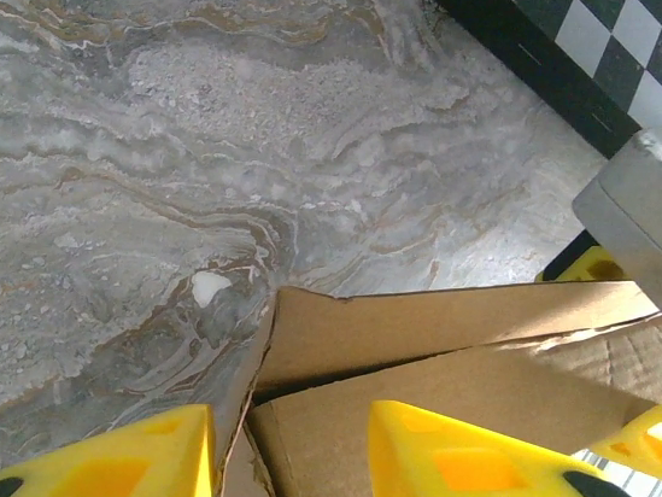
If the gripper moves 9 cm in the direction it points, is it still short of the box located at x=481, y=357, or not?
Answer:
nope
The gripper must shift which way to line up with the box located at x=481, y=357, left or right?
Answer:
right
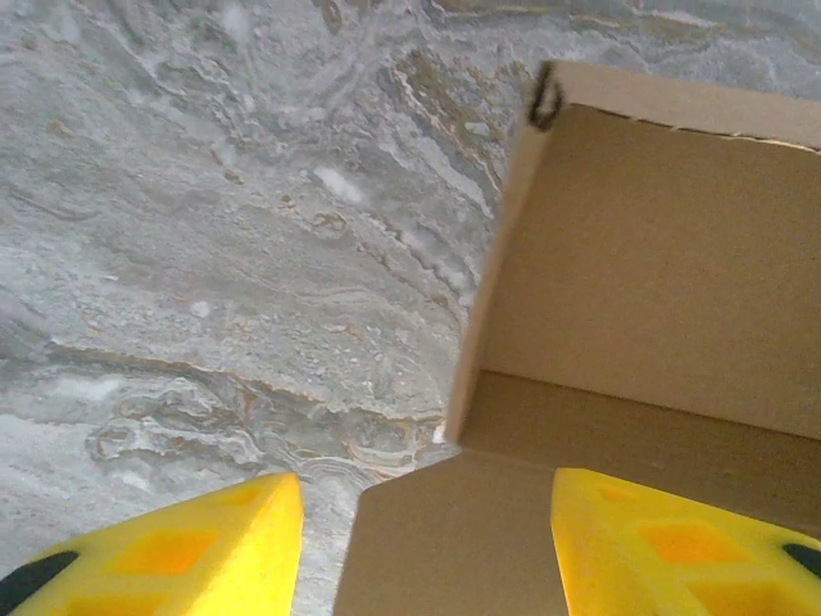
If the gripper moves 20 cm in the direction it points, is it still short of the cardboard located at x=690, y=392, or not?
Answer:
nope
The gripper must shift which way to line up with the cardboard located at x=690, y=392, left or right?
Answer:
right
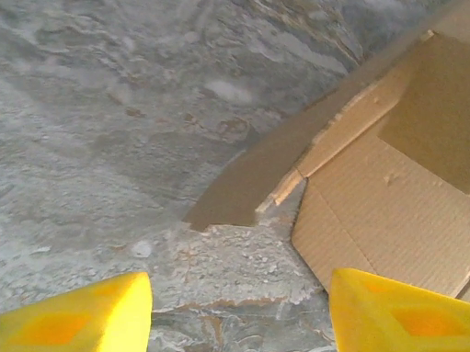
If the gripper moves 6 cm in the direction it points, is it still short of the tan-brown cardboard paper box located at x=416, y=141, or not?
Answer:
nope
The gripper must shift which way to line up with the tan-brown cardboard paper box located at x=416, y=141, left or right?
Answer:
right
